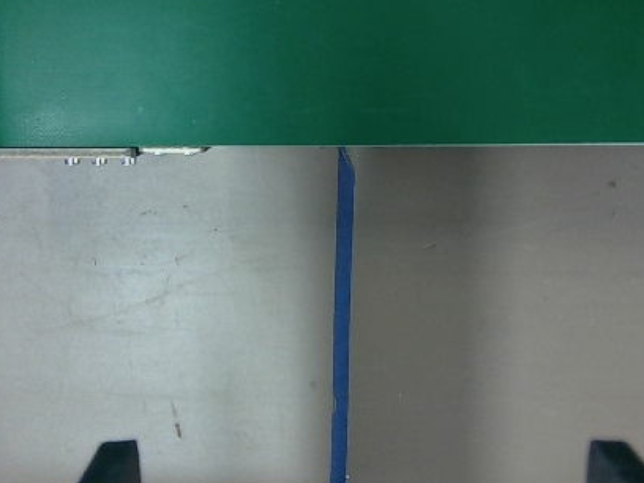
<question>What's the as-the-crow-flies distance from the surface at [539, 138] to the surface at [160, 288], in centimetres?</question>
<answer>23.7</answer>
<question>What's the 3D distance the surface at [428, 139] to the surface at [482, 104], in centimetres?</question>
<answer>3.2</answer>
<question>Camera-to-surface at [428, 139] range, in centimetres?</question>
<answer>36.2</answer>
